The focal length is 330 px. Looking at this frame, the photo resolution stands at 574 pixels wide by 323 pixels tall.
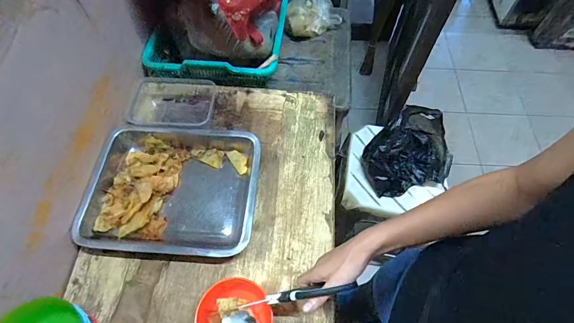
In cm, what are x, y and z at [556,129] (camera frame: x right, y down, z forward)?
(129.5, -15.6, 159.9)

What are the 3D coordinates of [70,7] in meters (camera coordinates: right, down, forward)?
(-0.338, -0.240, 0.520)

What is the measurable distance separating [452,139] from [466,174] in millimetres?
260

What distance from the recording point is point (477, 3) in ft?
6.666

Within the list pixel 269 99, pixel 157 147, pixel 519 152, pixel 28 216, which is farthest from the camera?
pixel 519 152

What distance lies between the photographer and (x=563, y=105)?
5.271ft

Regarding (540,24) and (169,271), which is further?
(540,24)

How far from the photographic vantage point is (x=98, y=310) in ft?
1.733

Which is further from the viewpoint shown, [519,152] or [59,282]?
[519,152]

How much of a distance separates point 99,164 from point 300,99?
1.380 ft

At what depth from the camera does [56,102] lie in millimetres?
511

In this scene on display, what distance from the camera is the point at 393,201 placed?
3.025 feet

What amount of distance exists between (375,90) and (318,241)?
4.419ft

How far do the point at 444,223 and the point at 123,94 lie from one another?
620 millimetres

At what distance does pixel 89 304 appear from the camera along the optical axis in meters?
0.533

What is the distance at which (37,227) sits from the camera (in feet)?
1.609

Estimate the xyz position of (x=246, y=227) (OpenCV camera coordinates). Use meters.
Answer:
(-0.068, 0.111, 0.562)

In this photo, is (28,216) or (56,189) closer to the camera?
(28,216)

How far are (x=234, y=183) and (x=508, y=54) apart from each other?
186.1 cm

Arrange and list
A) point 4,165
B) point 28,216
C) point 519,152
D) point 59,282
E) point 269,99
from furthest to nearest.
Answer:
point 519,152 → point 269,99 → point 59,282 → point 28,216 → point 4,165

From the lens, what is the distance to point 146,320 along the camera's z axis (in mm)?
528

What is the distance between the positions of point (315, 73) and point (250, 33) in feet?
0.791

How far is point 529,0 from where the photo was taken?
1861mm
